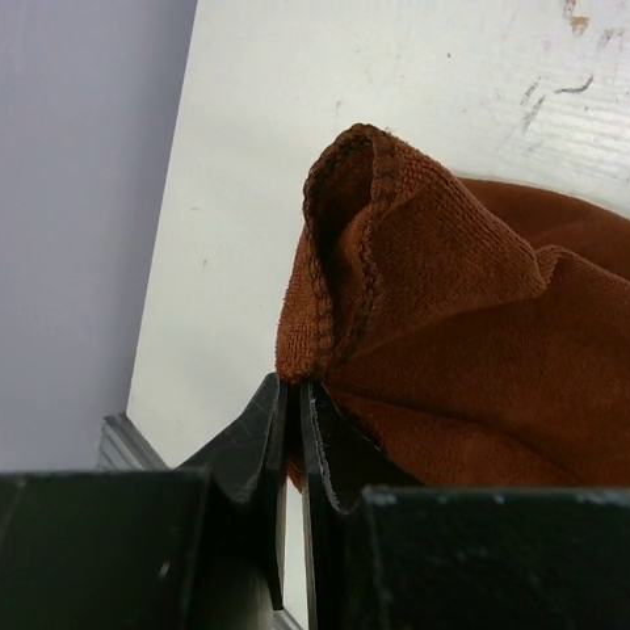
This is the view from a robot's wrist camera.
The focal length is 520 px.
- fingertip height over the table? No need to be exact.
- I'd estimate 0.17 metres.
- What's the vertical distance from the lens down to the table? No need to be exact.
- The camera is at 0.27 metres.
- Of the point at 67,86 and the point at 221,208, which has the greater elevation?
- The point at 67,86 is higher.
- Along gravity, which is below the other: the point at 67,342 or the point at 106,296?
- The point at 106,296 is lower.
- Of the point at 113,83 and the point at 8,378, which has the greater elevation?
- The point at 8,378 is higher.
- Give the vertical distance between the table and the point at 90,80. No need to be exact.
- Its height is 0.06 metres.
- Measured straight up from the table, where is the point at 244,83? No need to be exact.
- Its height is 0.00 metres.
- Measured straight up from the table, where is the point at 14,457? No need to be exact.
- It's 0.11 metres up.
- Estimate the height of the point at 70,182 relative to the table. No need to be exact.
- Its height is 0.07 metres.
